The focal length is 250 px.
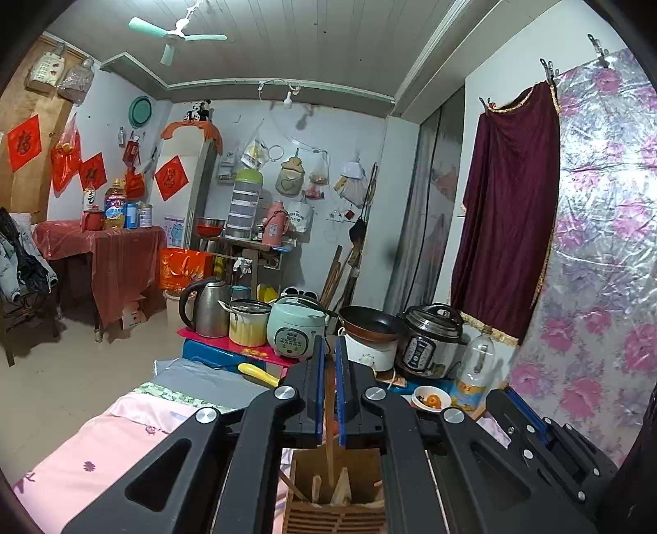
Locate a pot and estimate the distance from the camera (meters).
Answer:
[249, 323], 0.878 meters

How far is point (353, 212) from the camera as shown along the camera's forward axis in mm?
2324

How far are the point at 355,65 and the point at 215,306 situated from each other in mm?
1821

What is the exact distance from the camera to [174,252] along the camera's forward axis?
1698 mm

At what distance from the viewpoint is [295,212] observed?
2.21 meters

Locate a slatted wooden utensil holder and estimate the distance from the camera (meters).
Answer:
(335,485), 0.262 meters

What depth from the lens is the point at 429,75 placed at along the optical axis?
46.19 inches

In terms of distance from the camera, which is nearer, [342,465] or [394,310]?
[342,465]

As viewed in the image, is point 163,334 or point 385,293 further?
point 385,293

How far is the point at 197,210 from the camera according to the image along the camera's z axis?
83.48 inches

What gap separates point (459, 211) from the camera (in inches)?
45.34

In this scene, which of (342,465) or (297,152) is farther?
(297,152)

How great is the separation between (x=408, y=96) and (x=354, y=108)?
67.4 cm

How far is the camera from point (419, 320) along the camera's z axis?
2.962ft

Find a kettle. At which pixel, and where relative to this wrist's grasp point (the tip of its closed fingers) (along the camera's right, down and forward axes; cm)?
(207, 308), offset (-46.2, 7.6, 74.7)

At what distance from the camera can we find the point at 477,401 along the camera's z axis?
2.000 ft

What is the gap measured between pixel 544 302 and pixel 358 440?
727mm

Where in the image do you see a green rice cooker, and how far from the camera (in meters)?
(298, 329), 0.832 meters

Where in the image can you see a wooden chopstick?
(329,415)

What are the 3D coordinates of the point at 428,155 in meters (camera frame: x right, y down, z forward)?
(0.816, -1.032, 1.802)

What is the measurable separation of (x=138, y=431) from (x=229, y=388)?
1.036ft

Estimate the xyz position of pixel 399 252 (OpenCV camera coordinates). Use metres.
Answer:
(0.623, -0.246, 2.198)
